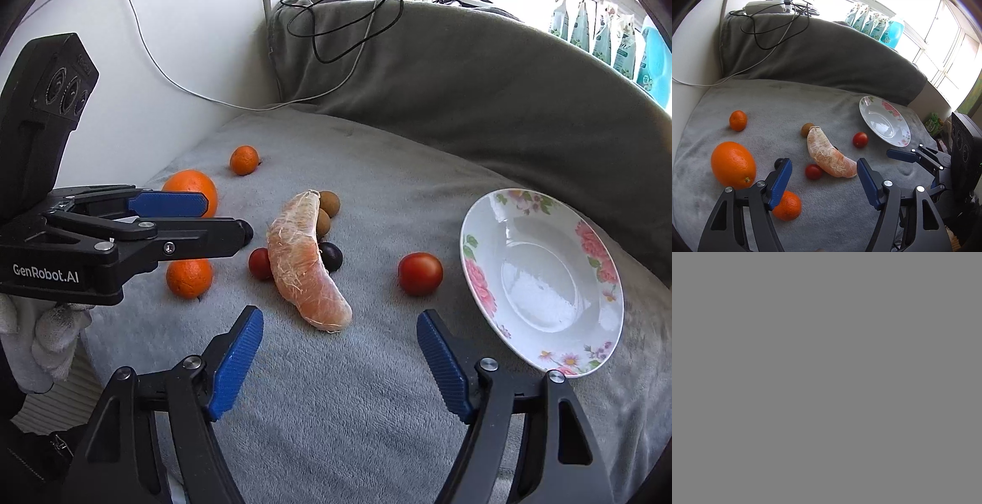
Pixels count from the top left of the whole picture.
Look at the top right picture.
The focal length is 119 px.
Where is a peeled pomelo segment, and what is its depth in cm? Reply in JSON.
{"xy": [830, 155], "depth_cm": 17.1}
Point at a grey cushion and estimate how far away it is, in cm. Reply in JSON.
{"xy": [827, 52], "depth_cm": 28.4}
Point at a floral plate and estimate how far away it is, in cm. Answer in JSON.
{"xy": [884, 123], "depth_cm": 31.4}
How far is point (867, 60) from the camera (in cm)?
31.5
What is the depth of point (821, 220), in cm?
13.0
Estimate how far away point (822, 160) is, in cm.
16.5
